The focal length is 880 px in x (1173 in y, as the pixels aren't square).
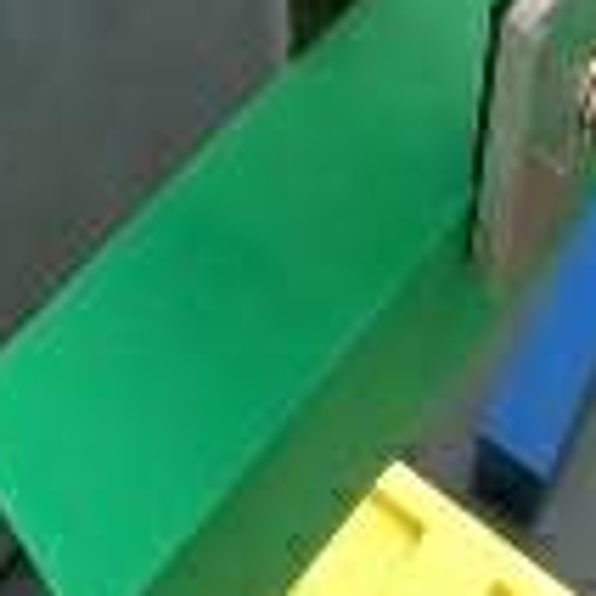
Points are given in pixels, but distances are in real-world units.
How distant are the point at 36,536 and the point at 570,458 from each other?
1.244 ft

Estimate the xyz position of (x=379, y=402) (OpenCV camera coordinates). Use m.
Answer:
(0.014, 0.013, 0.148)

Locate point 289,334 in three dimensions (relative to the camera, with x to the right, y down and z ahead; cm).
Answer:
(-0.1, 0.4, 13.6)

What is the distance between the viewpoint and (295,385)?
5.21 inches

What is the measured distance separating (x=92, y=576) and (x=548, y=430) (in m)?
0.338

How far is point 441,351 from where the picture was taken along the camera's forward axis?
6.18 inches

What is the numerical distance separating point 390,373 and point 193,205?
1.53 inches

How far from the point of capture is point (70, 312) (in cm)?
14.0

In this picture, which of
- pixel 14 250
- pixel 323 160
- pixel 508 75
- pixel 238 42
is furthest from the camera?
pixel 238 42

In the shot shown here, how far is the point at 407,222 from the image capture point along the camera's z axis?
143 mm

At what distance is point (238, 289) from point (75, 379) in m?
0.027

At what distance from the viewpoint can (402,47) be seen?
16.0 cm

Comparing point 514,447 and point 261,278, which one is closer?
point 261,278

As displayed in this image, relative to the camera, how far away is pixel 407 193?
146 millimetres

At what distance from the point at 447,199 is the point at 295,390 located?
36 millimetres

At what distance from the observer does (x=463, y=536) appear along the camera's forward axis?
1.251 ft

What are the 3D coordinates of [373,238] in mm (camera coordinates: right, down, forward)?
(12, -7, 142)

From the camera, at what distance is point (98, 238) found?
47.8 centimetres

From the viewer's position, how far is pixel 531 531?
43.8 centimetres

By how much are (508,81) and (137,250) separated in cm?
6.2

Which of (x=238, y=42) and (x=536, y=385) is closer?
(x=536, y=385)

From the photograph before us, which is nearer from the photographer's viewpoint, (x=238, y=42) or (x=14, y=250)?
(x=14, y=250)

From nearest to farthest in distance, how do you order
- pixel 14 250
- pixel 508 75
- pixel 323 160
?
pixel 508 75 < pixel 323 160 < pixel 14 250
